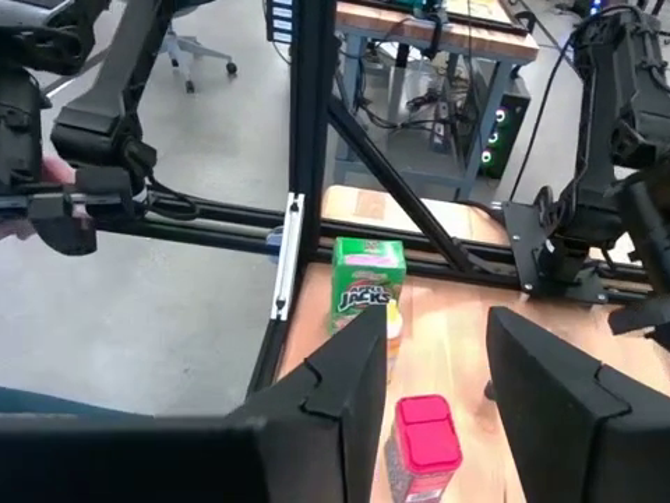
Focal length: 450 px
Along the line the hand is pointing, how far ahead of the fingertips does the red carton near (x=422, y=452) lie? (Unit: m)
approximately 0.187 m
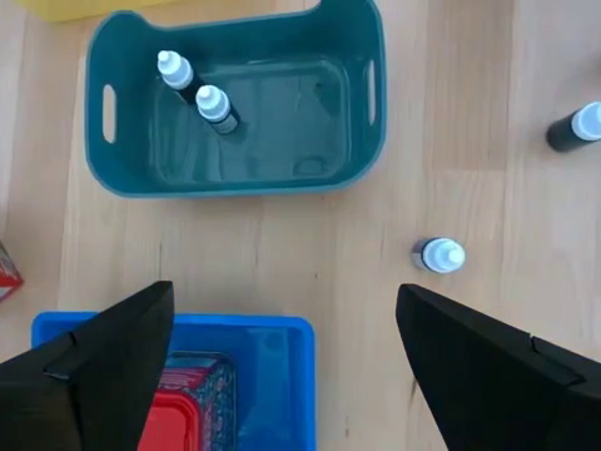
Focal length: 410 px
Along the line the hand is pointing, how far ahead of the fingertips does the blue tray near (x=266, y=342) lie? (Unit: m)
approximately 0.117 m
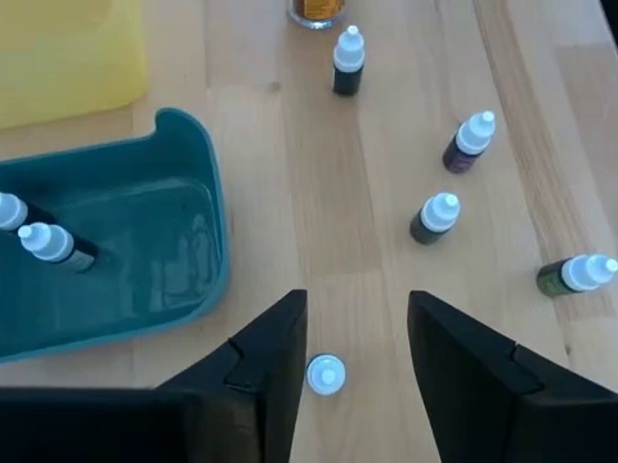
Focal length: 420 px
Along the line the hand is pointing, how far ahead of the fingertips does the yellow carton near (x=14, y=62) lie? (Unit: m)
approximately 0.123 m
